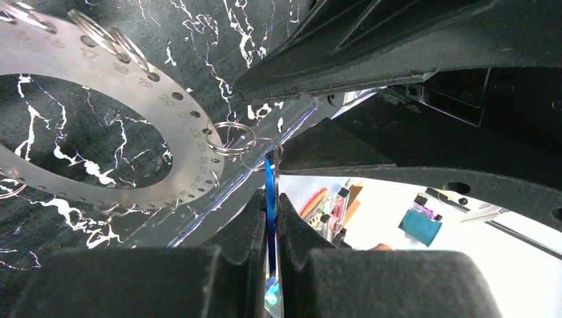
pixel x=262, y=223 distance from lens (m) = 0.10
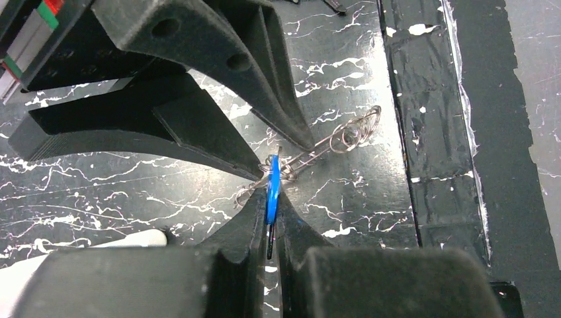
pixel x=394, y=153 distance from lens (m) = 0.32
